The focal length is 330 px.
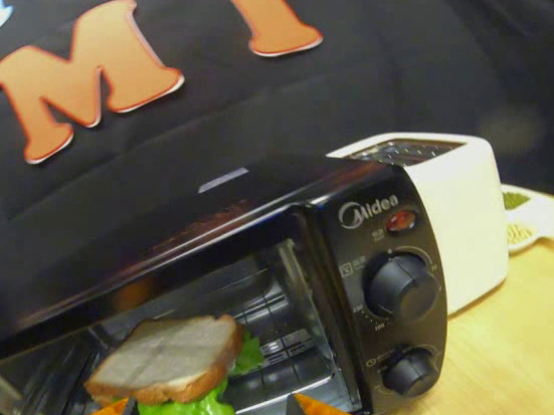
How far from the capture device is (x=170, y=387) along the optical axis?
0.480ft

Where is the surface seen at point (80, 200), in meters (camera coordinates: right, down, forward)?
(-0.352, -0.028, 0.527)

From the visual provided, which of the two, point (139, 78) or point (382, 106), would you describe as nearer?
point (139, 78)

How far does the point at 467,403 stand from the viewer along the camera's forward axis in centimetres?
15.8

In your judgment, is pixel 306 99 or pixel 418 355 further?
pixel 306 99

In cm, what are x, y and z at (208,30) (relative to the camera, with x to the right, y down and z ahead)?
(-10.2, -38.9, 52.6)

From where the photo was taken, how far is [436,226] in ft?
0.770

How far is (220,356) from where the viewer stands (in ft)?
0.550

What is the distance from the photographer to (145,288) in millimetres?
111

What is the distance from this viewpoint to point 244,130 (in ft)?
1.869

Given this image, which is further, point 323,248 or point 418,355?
point 418,355

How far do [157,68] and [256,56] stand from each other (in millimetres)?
179

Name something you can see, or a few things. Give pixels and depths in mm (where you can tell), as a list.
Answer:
- open toaster oven [251,293]
- sandwich [173,372]: 158 mm

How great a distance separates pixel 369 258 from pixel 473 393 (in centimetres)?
16.0

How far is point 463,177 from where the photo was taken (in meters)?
0.228

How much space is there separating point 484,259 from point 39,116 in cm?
70.3

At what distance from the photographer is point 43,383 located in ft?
0.546

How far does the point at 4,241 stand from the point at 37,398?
52.9cm
